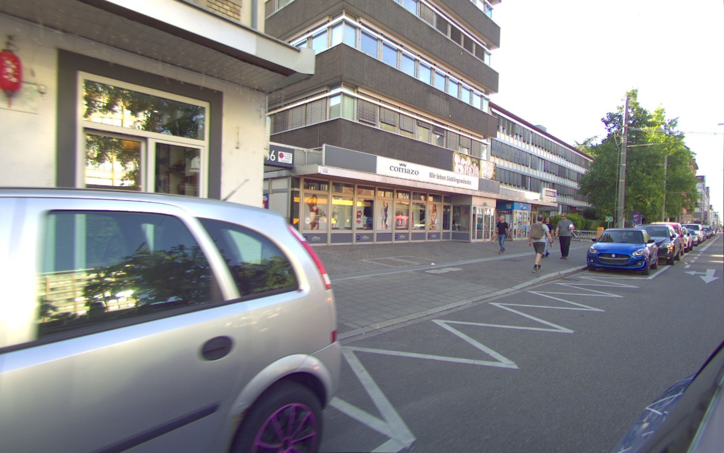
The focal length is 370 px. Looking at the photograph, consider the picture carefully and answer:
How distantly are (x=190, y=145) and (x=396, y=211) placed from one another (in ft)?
47.2

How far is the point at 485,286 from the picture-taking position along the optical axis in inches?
348

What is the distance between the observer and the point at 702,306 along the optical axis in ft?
23.2

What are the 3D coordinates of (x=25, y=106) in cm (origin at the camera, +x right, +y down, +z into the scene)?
(-402, -135, 454)

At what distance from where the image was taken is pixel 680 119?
4900cm

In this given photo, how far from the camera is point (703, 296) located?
8144mm

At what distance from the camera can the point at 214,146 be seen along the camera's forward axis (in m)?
6.14

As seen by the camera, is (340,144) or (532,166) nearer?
(340,144)

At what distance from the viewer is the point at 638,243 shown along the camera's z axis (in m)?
12.4

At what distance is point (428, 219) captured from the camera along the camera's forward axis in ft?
70.1

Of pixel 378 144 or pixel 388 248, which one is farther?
pixel 378 144

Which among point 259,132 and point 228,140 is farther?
point 259,132

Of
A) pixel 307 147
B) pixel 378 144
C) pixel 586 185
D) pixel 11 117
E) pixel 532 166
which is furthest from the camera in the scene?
pixel 532 166

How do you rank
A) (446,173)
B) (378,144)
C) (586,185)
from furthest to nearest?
(586,185) > (446,173) > (378,144)

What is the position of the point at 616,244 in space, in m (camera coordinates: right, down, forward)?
(8.63, 0.71, 12.45)

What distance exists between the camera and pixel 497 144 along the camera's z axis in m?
47.9

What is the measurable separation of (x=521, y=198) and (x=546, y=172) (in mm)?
39599

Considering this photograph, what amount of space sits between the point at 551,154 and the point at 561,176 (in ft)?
21.3

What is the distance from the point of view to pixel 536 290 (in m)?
8.69

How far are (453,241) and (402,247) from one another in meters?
6.31

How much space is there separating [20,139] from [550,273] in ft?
38.6

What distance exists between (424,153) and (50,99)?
662 inches

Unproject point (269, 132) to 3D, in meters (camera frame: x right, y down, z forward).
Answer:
(-1.66, -1.63, 7.10)
